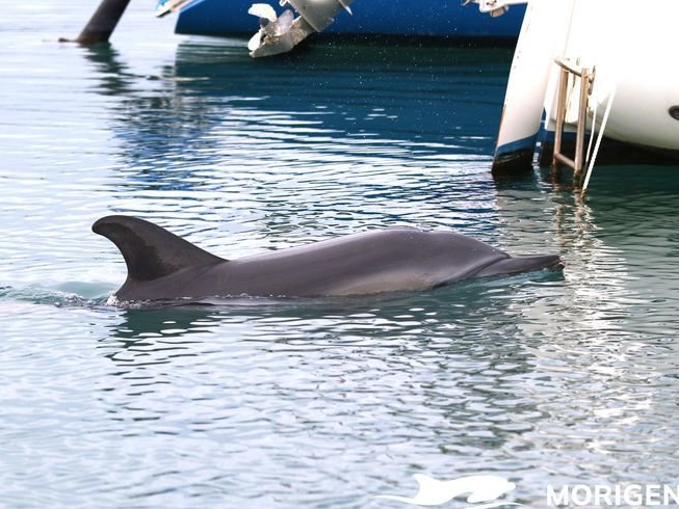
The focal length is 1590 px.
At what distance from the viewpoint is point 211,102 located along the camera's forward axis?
22422mm

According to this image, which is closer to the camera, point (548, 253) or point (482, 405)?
point (482, 405)

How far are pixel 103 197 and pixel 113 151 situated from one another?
3108 mm

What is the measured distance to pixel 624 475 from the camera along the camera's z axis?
736 cm

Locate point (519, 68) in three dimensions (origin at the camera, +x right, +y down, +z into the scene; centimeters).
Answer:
(174, -181, 1543)

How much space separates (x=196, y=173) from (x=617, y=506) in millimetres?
9936

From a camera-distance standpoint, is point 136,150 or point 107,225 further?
point 136,150

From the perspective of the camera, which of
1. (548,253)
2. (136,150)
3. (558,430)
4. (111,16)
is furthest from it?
(111,16)

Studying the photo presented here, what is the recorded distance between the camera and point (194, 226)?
1341 centimetres

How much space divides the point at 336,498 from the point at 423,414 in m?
1.26

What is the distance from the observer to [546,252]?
1233 cm

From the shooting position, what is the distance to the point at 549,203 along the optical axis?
47.5ft

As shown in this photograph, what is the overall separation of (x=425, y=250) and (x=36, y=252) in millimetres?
3430

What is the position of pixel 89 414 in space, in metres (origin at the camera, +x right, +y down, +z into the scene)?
(-1.32, 0.85, 8.42)

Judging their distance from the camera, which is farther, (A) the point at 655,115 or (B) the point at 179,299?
(A) the point at 655,115

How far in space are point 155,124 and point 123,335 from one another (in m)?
10.6

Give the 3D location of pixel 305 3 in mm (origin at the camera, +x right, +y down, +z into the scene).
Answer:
(-499, -3651, 23133)

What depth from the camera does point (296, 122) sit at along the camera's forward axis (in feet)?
66.5

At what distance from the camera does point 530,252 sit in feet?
40.5

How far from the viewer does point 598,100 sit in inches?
575

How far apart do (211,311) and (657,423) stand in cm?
325

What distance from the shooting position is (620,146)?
52.6 ft

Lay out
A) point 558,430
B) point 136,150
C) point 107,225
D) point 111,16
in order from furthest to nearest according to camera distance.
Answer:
point 111,16
point 136,150
point 107,225
point 558,430
